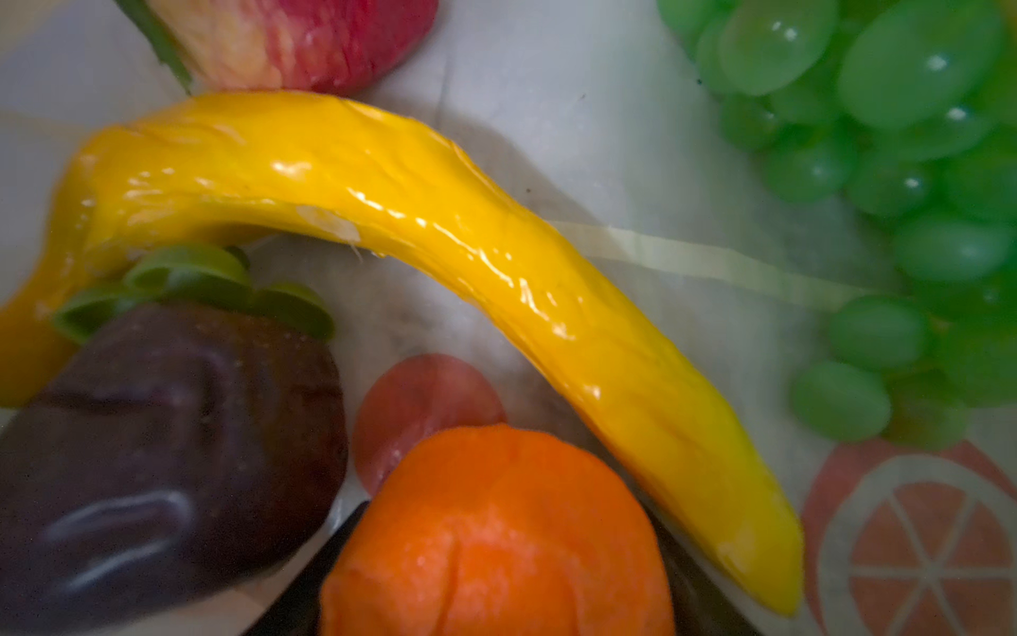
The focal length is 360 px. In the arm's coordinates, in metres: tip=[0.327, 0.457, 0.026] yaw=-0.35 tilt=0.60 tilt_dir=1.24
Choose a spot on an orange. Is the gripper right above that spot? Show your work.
Orange: pixel (496, 529)
Going straight down, the gripper lands at: (503, 519)
Error right in the image ≈ -0.001 m
Error up in the image ≈ 0.014 m, ignoring height (the point only appears below the landing spot because of the viewpoint)
Image right, in the arm's axes = (cos(yaw), sin(yaw)) = (cos(-0.35), sin(-0.35)) = (0.939, -0.343)
Image up, in the arm's axes = (-sin(yaw), cos(yaw)) = (0.343, 0.939)
Move = error right × image right + error up × image up = -0.001 × (0.939, -0.343) + 0.014 × (0.343, 0.939) = (0.004, 0.013) m
Target = tip + move = (0.327, 0.457) + (0.004, 0.013) = (0.331, 0.470) m
Distance to move = √(0.004² + 0.013²) = 0.014 m
Lined up (within 0.02 m)? 0.014 < 0.02, so yes
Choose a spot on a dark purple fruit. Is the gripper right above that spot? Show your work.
Dark purple fruit: pixel (164, 430)
Going straight down, the gripper lands at: (503, 519)
Error right in the image ≈ -0.048 m
Error up in the image ≈ 0.029 m
Image right, in the arm's axes = (cos(yaw), sin(yaw)) = (cos(-0.35), sin(-0.35)) = (0.939, -0.343)
Image up, in the arm's axes = (-sin(yaw), cos(yaw)) = (0.343, 0.939)
Move = error right × image right + error up × image up = -0.048 × (0.939, -0.343) + 0.029 × (0.343, 0.939) = (-0.035, 0.044) m
Target = tip + move = (0.327, 0.457) + (-0.035, 0.044) = (0.292, 0.501) m
Distance to move = √((-0.035)² + 0.044²) = 0.056 m
Lined up (within 0.02 m)? 0.056 ≥ 0.02, so no
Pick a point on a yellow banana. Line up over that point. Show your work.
Yellow banana: pixel (440, 236)
Going straight down, the gripper lands at: (503, 519)
Error right in the image ≈ -0.012 m
Error up in the image ≈ 0.062 m
Image right, in the arm's axes = (cos(yaw), sin(yaw)) = (cos(-0.35), sin(-0.35)) = (0.939, -0.343)
Image up, in the arm's axes = (-sin(yaw), cos(yaw)) = (0.343, 0.939)
Move = error right × image right + error up × image up = -0.012 × (0.939, -0.343) + 0.062 × (0.343, 0.939) = (0.010, 0.062) m
Target = tip + move = (0.327, 0.457) + (0.010, 0.062) = (0.337, 0.519) m
Distance to move = √(0.010² + 0.062²) = 0.063 m
Lined up to begin with (within 0.02 m)? 0.063 ≥ 0.02, so no
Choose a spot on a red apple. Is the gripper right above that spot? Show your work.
Red apple: pixel (297, 38)
Going straight down, the gripper lands at: (503, 519)
Error right in the image ≈ -0.044 m
Error up in the image ≈ 0.103 m
Image right, in the arm's axes = (cos(yaw), sin(yaw)) = (cos(-0.35), sin(-0.35)) = (0.939, -0.343)
Image up, in the arm's axes = (-sin(yaw), cos(yaw)) = (0.343, 0.939)
Move = error right × image right + error up × image up = -0.044 × (0.939, -0.343) + 0.103 × (0.343, 0.939) = (-0.006, 0.112) m
Target = tip + move = (0.327, 0.457) + (-0.006, 0.112) = (0.321, 0.569) m
Distance to move = √((-0.006)² + 0.112²) = 0.112 m
Lined up (within 0.02 m)? 0.112 ≥ 0.02, so no
